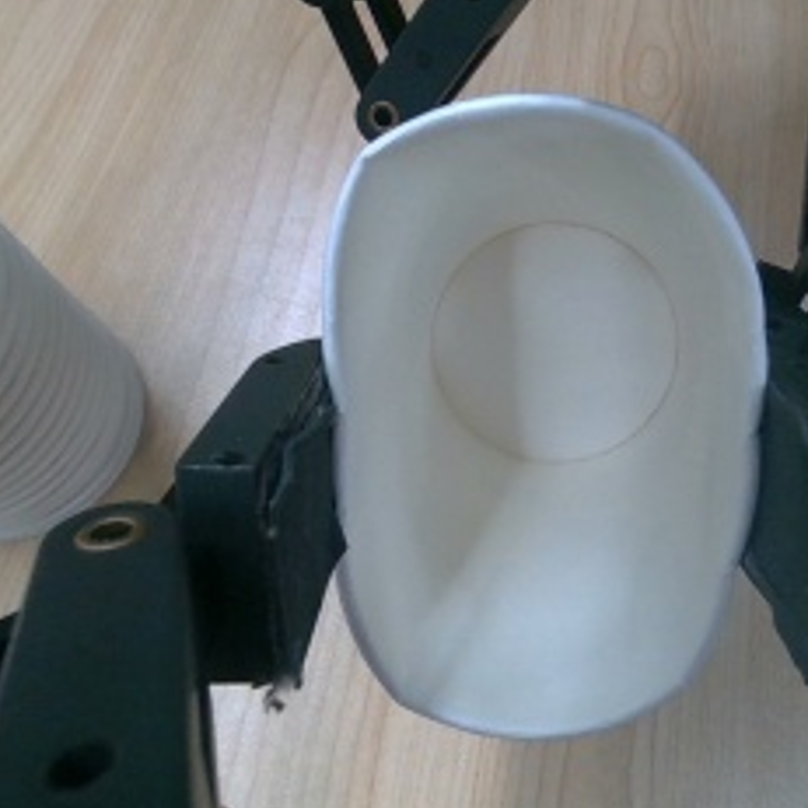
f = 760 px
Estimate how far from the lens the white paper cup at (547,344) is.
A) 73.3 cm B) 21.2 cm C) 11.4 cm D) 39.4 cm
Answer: C
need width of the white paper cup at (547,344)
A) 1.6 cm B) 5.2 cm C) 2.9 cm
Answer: B
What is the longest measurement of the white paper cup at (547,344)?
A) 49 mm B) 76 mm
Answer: B
